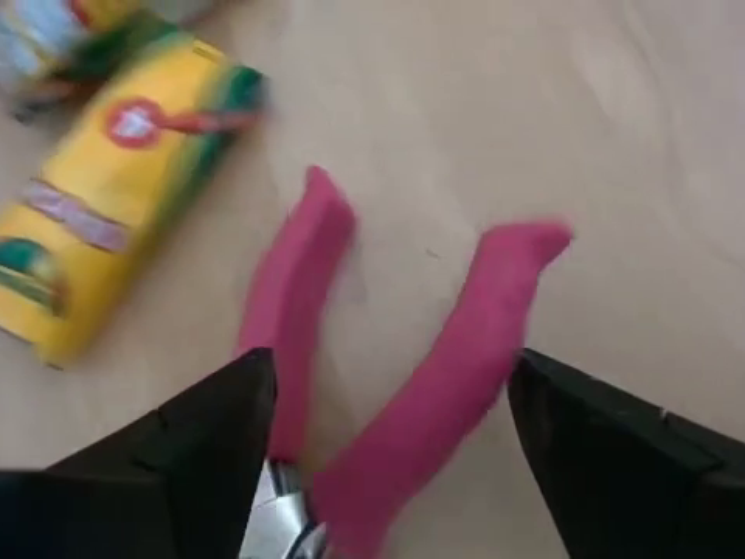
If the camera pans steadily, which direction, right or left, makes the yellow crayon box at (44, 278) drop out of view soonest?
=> right
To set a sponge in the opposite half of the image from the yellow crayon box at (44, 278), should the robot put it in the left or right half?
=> right
